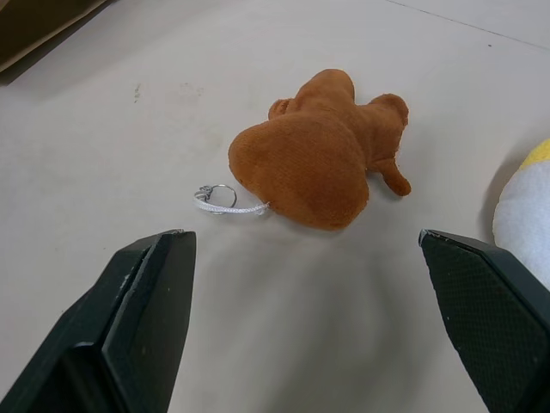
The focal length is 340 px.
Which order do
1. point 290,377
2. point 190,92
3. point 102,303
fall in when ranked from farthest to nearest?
point 190,92, point 290,377, point 102,303

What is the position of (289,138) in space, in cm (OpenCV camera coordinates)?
(0.8, -3.0, 14.8)

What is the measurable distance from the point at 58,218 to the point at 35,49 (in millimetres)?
158

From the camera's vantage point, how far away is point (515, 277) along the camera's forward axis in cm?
6.7

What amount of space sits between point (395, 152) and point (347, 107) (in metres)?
0.05

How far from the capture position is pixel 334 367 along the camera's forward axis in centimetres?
13.4

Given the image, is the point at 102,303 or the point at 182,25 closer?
the point at 102,303

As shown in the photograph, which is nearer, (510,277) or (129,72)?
(510,277)

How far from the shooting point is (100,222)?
17.7 cm

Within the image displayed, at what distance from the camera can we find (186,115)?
0.705ft

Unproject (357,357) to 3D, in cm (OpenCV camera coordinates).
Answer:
(3.5, 6.0, 13.5)

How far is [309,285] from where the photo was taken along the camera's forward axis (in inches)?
6.07

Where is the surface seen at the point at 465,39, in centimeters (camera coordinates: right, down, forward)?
(14.2, -12.2, 24.3)

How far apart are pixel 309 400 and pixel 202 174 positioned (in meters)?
0.12

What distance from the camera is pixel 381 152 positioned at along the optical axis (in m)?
0.17

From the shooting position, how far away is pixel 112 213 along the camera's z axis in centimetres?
17.9

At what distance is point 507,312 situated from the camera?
0.07 meters

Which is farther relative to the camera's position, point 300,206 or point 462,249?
point 300,206

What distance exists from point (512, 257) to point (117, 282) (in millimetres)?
83

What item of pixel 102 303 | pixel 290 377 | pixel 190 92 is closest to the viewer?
pixel 102 303

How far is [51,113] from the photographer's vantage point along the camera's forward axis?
8.64 inches

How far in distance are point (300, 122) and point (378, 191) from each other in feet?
0.20
